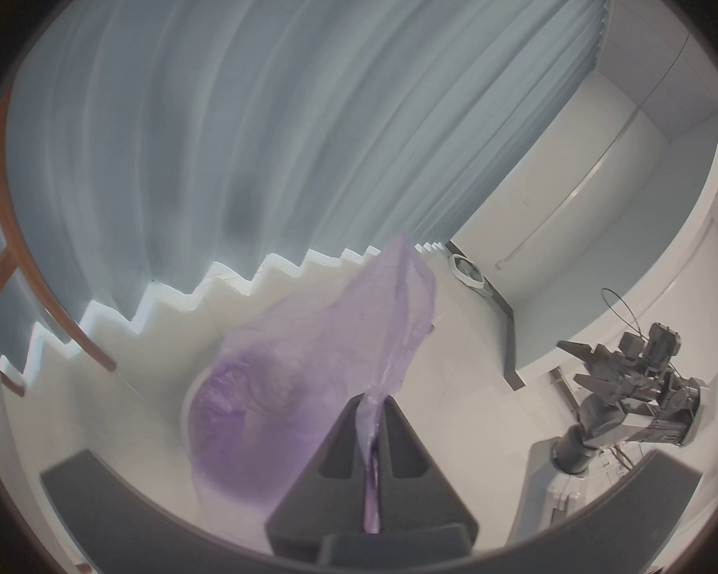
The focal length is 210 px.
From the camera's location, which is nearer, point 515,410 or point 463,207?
point 515,410

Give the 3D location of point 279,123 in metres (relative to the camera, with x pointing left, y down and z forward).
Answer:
(0.170, -0.344, 0.351)

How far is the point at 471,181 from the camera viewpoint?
115.2cm

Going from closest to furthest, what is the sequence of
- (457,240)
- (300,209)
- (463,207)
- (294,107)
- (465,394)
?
(294,107), (300,209), (465,394), (463,207), (457,240)

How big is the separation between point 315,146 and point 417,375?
0.872 meters

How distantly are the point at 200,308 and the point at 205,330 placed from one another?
73mm

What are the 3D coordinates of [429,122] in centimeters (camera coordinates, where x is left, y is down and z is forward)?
(-24.0, -57.1, 57.4)

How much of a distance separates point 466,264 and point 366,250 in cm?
124.8

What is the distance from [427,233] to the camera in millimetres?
1458

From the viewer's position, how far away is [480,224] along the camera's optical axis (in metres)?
1.816

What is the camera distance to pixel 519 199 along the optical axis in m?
1.545

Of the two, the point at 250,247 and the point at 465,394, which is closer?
the point at 250,247

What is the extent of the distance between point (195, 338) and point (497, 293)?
2378mm

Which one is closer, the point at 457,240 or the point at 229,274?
the point at 229,274

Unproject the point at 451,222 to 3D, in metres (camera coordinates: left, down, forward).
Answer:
(-0.771, -0.546, 1.596)

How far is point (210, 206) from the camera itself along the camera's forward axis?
411mm

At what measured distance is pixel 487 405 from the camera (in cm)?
83.7

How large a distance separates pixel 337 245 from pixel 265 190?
0.483m

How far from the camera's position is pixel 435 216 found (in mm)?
1278

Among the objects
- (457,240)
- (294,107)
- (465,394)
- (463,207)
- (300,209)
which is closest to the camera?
(294,107)

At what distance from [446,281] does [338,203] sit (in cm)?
115.0

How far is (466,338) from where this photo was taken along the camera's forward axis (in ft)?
3.737

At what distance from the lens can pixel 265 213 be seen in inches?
19.14
